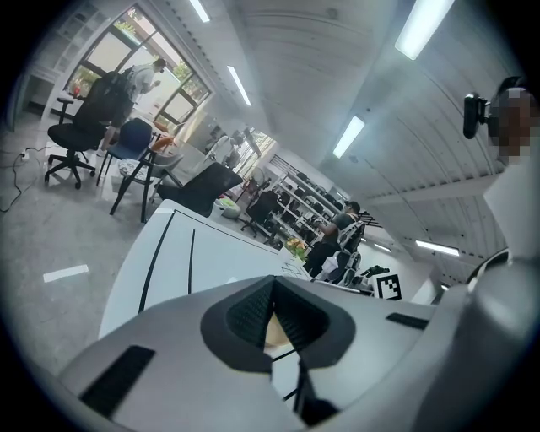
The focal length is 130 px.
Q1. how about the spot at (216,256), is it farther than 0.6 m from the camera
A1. No.

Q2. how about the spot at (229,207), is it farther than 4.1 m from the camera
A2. No.

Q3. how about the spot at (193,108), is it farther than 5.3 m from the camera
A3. No.

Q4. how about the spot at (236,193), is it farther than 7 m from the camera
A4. No.

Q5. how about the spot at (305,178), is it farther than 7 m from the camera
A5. No.

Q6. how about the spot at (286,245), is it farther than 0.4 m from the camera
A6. Yes.

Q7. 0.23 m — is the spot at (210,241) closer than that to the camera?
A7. No.

